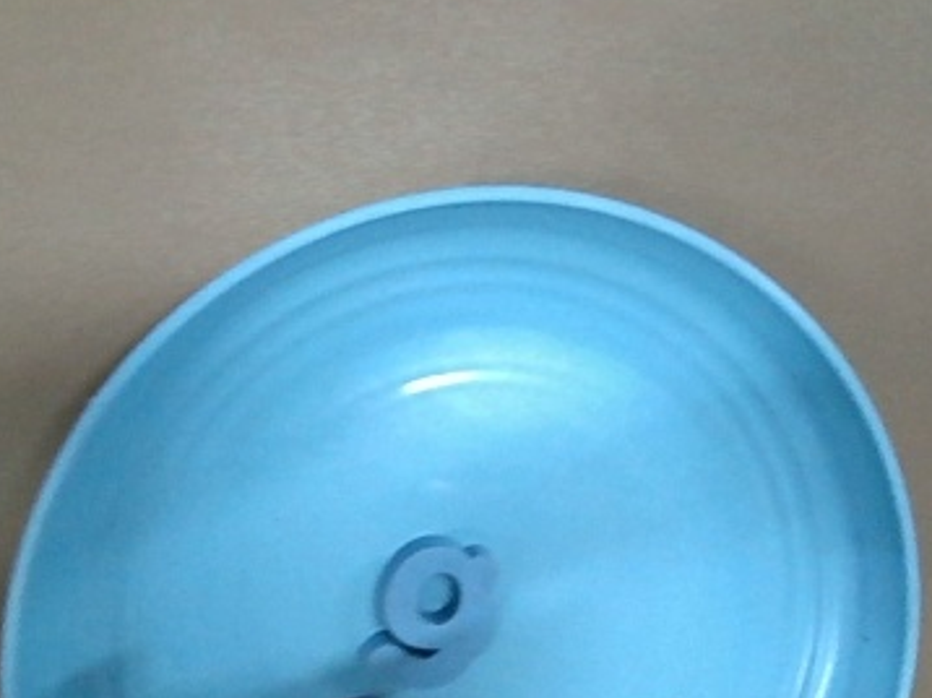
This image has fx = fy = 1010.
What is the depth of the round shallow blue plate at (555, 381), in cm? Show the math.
Physical span ~ 19.3 cm
Opposite edges: (11, 593), (917, 593)
Apparent span = 917 - 11 = 906 px
Depth = focal length * physical span / apparent span = 1010 * 19.3 / 906 = 21.5 cm
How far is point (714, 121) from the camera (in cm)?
23.8
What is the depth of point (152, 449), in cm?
20.4
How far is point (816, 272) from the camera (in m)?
0.248
